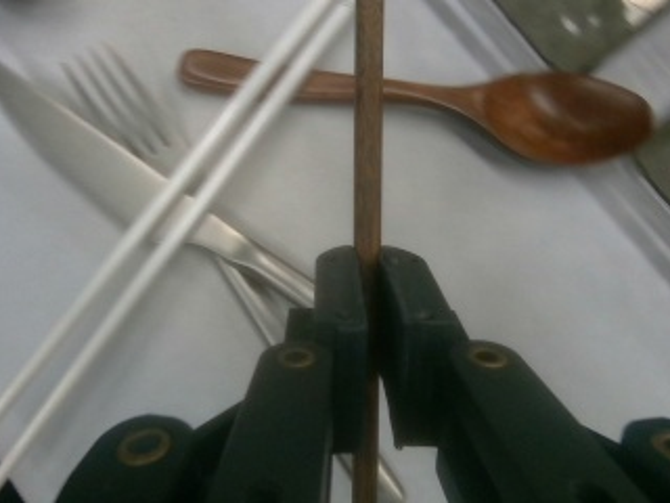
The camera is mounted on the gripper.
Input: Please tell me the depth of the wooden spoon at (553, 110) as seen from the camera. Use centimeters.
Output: roughly 17.4 centimeters
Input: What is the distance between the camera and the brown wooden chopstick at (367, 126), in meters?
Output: roughly 0.085 meters
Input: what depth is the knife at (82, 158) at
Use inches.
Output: roughly 6.3 inches
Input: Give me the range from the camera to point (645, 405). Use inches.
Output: roughly 6.9 inches
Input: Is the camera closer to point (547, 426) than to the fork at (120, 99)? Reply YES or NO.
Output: YES
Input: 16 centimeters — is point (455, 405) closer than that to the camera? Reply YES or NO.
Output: YES
